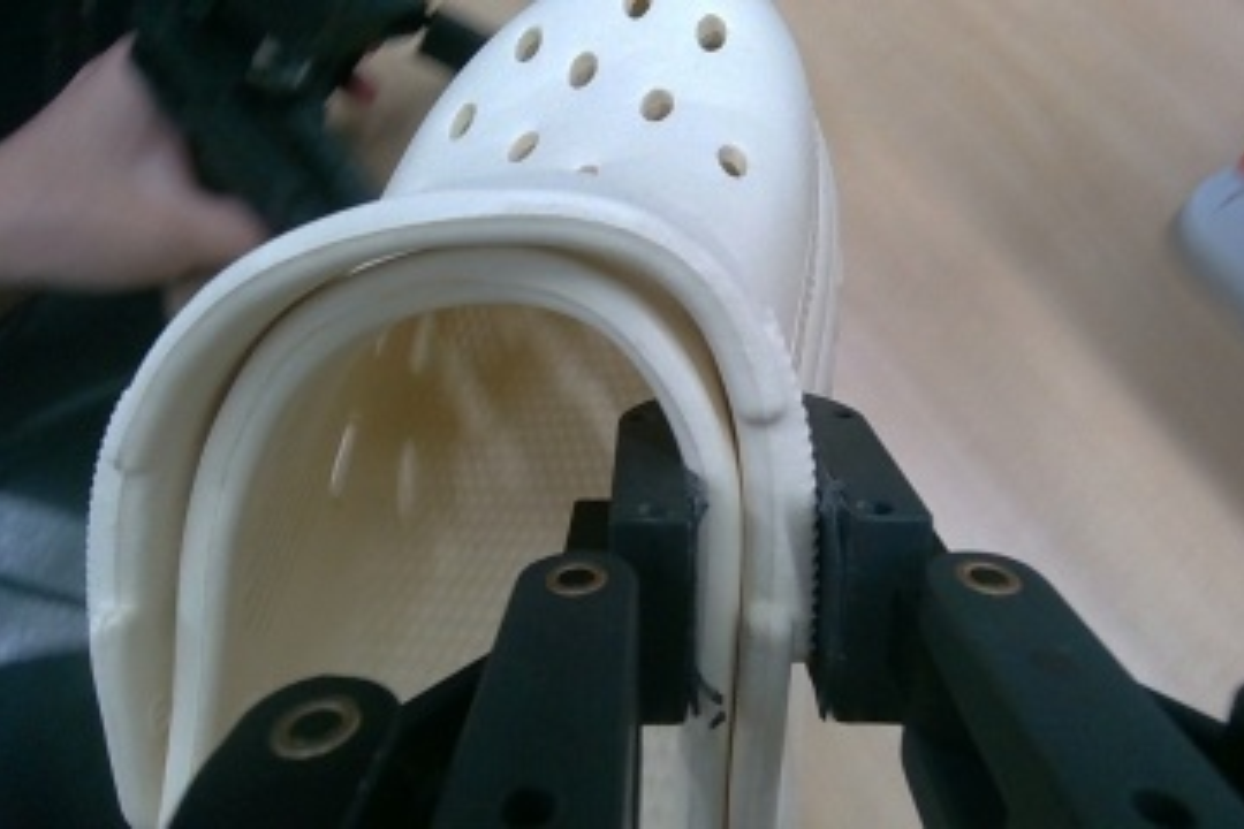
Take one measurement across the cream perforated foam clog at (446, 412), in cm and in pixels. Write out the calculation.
Physical size ≈ 8.0 cm
Opposite edges: (119, 412), (799, 412)
Apparent size = 799 - 119 = 680 px
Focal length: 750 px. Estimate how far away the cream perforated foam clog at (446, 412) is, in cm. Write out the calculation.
Distance = focal length × physical size / apparent size = 750 × 8.0 / 680 = 8.8 cm
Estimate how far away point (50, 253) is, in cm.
26.6
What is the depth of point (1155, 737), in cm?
5.1
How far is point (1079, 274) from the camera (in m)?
0.253
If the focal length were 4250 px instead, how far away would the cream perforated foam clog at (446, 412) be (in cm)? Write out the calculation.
Distance = focal length × physical size / apparent size = 4250 × 8.0 / 680 = 50.0 cm
